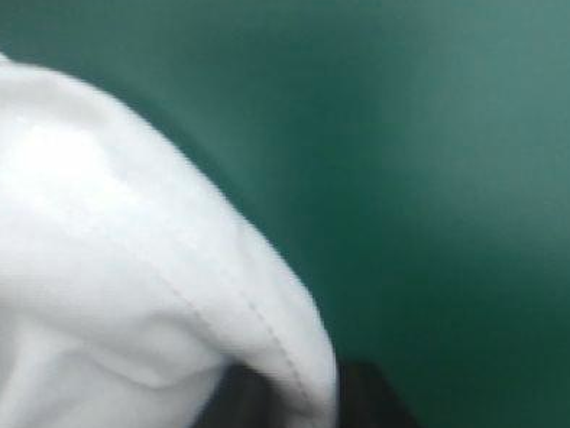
Q1. Camera distance of the spot at pixel (41, 287) (m)? Just the number.
A1. 0.106

Q2. I want to know how far the spot at pixel (133, 7) is from the camera. (Unit: m) Just the number.
A2. 0.107

Q3. Find the depth of the spot at pixel (159, 148). (Unit: m) Just the number.
A3. 0.107

